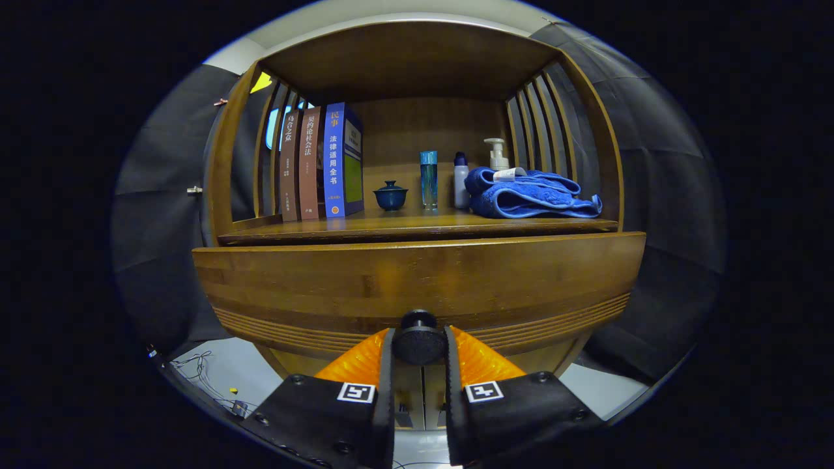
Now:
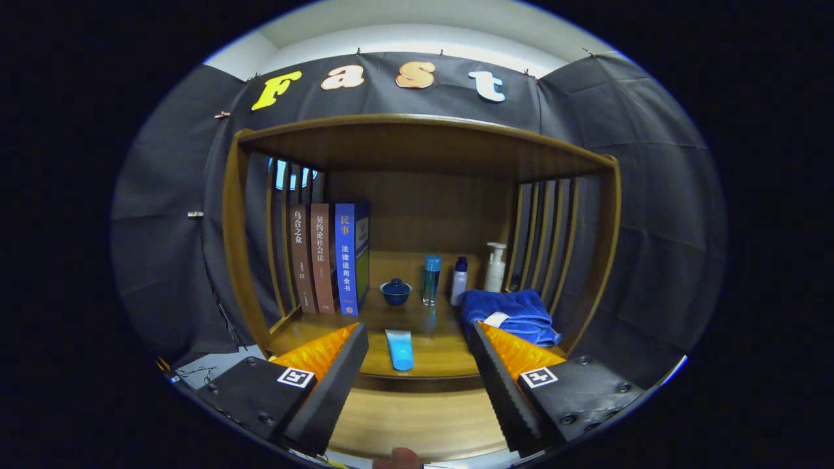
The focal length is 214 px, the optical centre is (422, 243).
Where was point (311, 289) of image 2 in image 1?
[294, 189]
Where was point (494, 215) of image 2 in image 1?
[487, 127]
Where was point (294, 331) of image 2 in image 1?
[268, 227]
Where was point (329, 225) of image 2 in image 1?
[319, 122]
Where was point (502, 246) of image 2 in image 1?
[500, 140]
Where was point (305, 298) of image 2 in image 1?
[286, 200]
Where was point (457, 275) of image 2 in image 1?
[457, 169]
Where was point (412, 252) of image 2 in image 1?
[407, 163]
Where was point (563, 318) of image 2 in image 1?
hidden
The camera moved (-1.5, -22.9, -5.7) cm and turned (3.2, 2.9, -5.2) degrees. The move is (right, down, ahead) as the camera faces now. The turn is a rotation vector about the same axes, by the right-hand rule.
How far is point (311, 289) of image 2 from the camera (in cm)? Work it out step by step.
Same point in image 1: (294, 189)
Lens distortion: too large to triangulate
Depth by eye ≈ 38.6 cm
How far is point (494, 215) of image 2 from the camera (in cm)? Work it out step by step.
Same point in image 1: (487, 127)
Lens distortion: too large to triangulate
Depth by eye ≈ 56.2 cm
